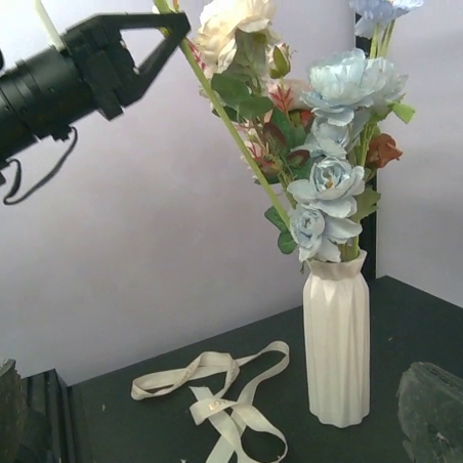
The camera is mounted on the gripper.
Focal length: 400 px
Operator: Turn the image upside down: which of the stem at (209, 89) or the vase at (337, 296) would now appear higher?
Robot: The vase
Operator: Seen from the wrist camera, if the arm fetches the vase at (337, 296) and brings it back to the gripper's starting point, is the trip out a move to the left?
Robot: No
Operator: Suppose the vase at (337, 296) is to be moved into the stem at (209, 89)'s column of the photo. Is the needed shift toward the right?
Robot: No
